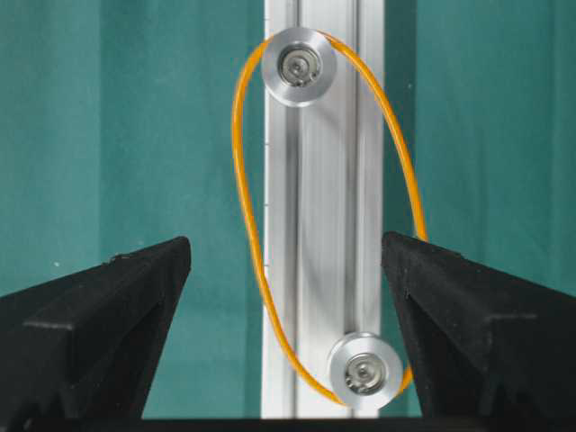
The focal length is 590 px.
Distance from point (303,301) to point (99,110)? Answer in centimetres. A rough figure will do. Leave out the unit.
15
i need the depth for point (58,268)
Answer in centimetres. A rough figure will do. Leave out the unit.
32
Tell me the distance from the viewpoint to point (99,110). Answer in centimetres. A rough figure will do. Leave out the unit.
32
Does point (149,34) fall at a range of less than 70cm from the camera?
Yep
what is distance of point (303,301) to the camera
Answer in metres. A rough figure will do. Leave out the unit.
0.30
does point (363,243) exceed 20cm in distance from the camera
Yep
